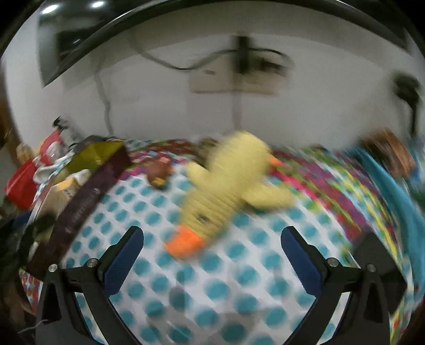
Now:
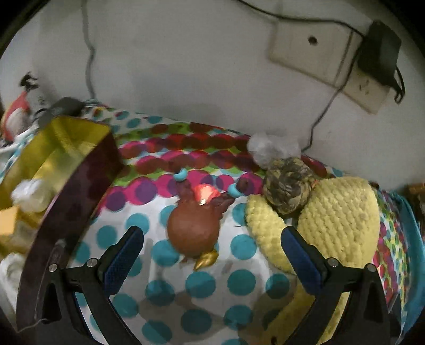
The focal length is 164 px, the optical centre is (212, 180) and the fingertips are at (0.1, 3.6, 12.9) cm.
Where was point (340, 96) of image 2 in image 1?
[243, 94]
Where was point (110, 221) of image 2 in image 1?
[123, 184]
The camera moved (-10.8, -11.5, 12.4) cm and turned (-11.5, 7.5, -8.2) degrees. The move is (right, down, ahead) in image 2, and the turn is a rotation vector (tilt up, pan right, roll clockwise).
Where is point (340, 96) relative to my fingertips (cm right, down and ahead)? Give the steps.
Same point in image 1: (243, 94)
Lens distortion: too large to triangulate
Depth ~ 13.7 cm
Right of the camera ~ 16.1 cm
Down from the camera ~ -10.5 cm
From the fingertips = (right, down, depth) - fingertips = (16.1, -10.5, 13.7) - (0.1, 3.6, 12.9) = (16.0, -14.1, 0.8) cm
Between the fingers? no
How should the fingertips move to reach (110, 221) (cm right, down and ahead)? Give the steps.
Same point in image 1: (123, 184)
Lens distortion: too large to triangulate
Depth ~ 13.4 cm
Right of the camera ~ -9.9 cm
Down from the camera ~ 4.0 cm
From the fingertips = (right, down, depth) - fingertips = (-9.9, 4.0, 13.4) - (0.1, 3.6, 12.9) = (-10.0, 0.4, 0.5) cm
Between the fingers? no
